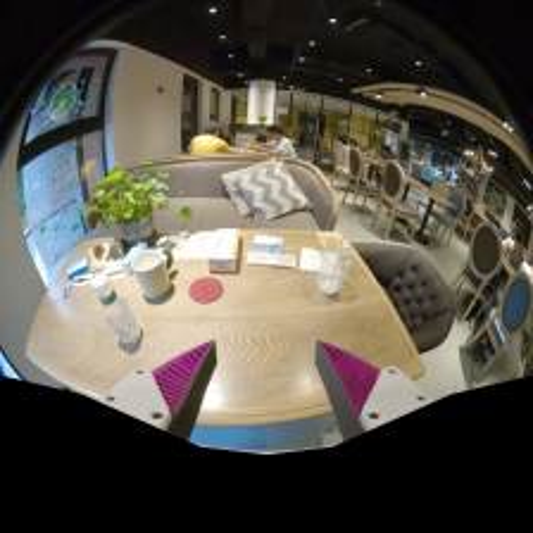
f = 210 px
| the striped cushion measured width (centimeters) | 47.6 |
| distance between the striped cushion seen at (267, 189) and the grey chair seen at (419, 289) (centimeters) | 106.2 |
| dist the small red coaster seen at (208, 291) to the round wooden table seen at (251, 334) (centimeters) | 16.3 |
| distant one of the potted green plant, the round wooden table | potted green plant |
